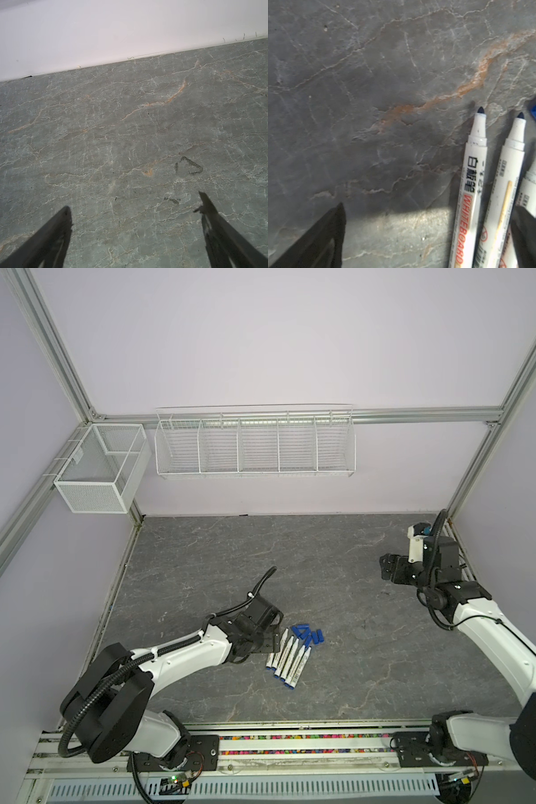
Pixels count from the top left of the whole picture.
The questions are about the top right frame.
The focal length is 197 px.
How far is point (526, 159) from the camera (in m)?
0.140
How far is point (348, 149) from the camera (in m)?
0.123
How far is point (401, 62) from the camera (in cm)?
12.7
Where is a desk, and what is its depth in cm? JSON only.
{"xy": [291, 57], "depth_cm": 11.8}
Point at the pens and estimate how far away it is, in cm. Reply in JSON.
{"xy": [472, 193], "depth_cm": 12.8}
